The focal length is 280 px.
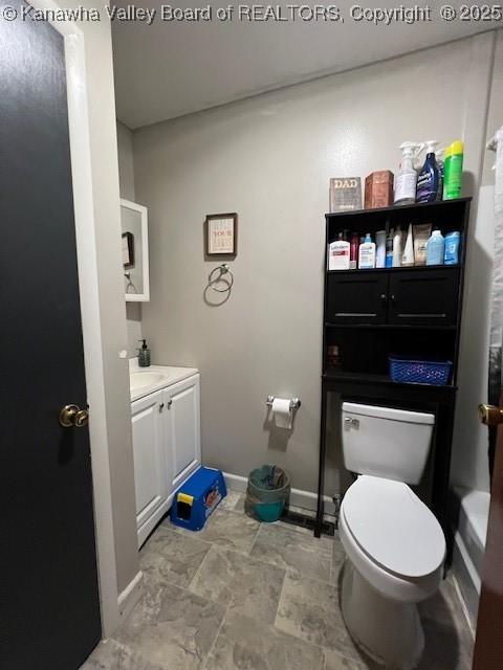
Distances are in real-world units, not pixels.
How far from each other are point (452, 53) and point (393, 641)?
8.24 ft

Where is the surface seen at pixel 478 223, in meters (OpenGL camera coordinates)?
(1.10, 0.54, -1.33)

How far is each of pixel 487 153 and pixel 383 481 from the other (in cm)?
164

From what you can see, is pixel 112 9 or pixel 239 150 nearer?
pixel 112 9

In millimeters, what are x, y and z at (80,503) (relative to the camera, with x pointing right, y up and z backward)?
(-589, -578, -949)

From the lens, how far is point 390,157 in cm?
144

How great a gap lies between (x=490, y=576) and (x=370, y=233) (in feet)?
4.52

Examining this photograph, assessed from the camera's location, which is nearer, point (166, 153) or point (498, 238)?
point (498, 238)

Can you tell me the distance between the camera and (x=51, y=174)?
81 centimetres

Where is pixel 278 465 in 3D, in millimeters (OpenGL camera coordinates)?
(178, -869, -1839)

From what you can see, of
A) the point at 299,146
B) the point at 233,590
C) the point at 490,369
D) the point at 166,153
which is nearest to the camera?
the point at 490,369

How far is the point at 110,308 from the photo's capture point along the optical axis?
100 centimetres

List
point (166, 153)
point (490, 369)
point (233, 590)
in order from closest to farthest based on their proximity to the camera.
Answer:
point (490, 369) < point (233, 590) < point (166, 153)

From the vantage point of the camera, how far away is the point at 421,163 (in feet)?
4.35

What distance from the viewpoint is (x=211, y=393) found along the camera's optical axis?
77.1 inches

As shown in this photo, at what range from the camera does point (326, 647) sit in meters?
1.07

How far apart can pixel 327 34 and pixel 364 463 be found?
6.81ft

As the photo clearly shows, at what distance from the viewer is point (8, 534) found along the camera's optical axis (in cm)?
74

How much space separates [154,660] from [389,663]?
869 millimetres

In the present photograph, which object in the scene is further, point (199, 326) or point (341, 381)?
point (199, 326)

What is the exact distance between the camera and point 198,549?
4.94 feet

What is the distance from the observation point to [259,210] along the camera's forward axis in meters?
1.69

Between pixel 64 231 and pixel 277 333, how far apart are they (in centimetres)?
120
